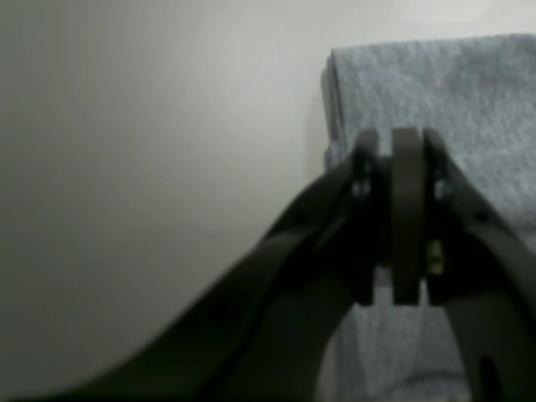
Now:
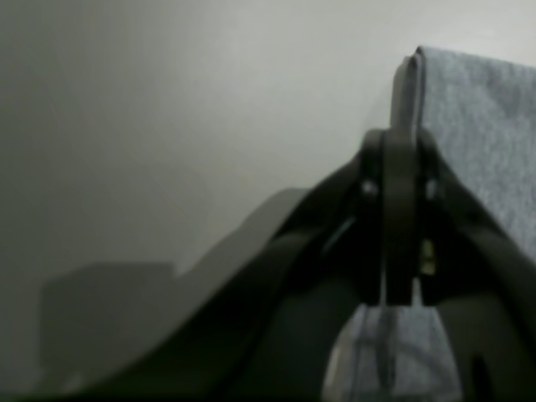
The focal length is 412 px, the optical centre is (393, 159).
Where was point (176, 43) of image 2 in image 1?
[134, 96]
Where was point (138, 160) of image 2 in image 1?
[125, 201]
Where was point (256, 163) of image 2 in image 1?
[221, 183]
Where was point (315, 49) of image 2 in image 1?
[249, 72]
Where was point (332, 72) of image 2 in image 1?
[268, 88]
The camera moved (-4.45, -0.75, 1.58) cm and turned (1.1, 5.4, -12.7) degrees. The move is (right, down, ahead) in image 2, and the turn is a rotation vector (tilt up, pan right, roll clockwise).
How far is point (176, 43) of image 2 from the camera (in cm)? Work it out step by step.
Match in image 1: (134, 96)
Lens distortion: small
With the camera's turn undone = (134, 96) rotated by (-1.1, -5.4, 12.7) degrees = (99, 37)
Shift in x = 99 - 176 = -77 px
Pixels from centre = 99 - 393 = -294 px
Depth = (focal length · move right - pixels from centre · move ahead) / shift = (412 · (-4.45) - (-294) · 1.58) / (-77) = (-1833.4 - (-464.52)) / (-77) = -1368.88 / (-77) = 17.8 cm
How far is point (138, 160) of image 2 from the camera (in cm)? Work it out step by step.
Match in image 1: (125, 201)
Lens distortion: small
With the camera's turn undone = (125, 201) rotated by (-1.1, -5.4, 12.7) degrees = (62, 143)
Shift in x = 62 - 138 = -76 px
Pixels from centre = 62 - 393 = -331 px
Depth = (focal length · move right - pixels from centre · move ahead) / shift = (412 · (-4.45) - (-331) · 1.58) / (-76) = (-1833.4 - (-522.98)) / (-76) = -1310.42 / (-76) = 17.2 cm
